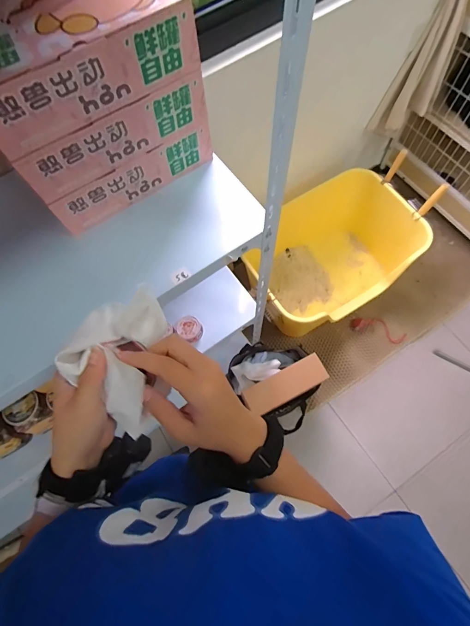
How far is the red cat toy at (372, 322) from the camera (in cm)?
142.1
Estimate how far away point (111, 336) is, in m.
0.295
